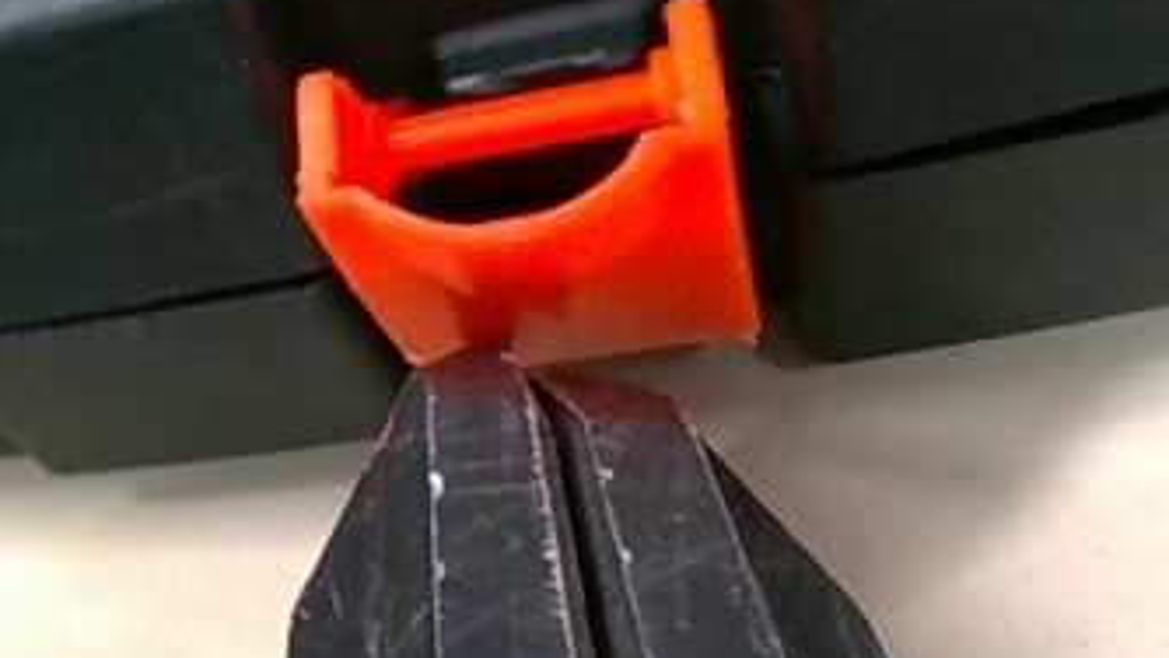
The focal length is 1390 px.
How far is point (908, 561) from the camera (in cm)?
11.1
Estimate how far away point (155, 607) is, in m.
0.14
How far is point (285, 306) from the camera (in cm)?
10.8
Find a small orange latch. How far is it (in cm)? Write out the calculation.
Position in the image: (551, 225)
Endpoints: (313, 230), (732, 165)
Size in the image = √((732 - 313)² + (230 - 165)²) = 424 px
True size ≈ 2.8 cm
Depth = focal length · true size / size in the image = 1390 · 2.8 / 424 = 9.2 cm
